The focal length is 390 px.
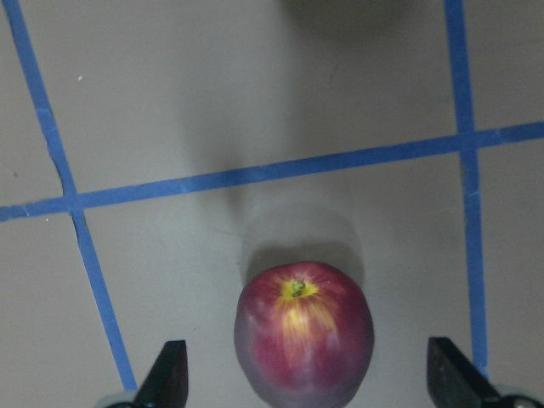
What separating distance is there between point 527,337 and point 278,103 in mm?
221

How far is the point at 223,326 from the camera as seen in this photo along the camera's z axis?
10.36 inches

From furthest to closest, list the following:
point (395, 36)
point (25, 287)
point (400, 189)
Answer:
point (25, 287)
point (400, 189)
point (395, 36)

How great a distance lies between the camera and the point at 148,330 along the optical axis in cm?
26.6

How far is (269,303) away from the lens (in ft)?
0.70

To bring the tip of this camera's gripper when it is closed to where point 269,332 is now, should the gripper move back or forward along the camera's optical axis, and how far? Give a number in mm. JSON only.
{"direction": "forward", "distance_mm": 46}

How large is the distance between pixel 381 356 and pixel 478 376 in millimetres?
159

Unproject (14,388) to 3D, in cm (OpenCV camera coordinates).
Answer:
(-18.5, 13.1, 27.9)

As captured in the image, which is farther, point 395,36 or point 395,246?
point 395,246

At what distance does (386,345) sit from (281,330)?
0.316 ft

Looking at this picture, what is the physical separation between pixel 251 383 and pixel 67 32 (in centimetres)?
22.4

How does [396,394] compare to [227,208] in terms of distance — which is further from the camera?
[396,394]

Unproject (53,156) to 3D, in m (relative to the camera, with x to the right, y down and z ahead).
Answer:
(-0.133, -0.029, 0.237)

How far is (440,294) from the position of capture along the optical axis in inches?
9.93

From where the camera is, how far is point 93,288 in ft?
0.84

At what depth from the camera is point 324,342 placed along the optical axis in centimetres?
20.1

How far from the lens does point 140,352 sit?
0.27m

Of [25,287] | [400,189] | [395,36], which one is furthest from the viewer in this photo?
[25,287]

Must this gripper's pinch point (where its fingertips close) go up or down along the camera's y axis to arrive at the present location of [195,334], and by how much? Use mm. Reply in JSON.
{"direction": "down", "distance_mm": 29}

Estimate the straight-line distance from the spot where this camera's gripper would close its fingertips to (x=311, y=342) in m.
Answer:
0.04

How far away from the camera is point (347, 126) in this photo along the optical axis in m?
0.23

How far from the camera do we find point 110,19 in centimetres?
21.9

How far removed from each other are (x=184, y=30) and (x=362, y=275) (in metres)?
0.18

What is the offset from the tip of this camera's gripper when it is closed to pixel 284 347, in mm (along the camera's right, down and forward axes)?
(-7, 15, 42)

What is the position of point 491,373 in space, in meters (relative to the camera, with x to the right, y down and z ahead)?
(0.147, 0.113, 0.265)

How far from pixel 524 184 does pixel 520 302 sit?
0.08 metres

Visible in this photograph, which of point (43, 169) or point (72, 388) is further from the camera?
point (72, 388)
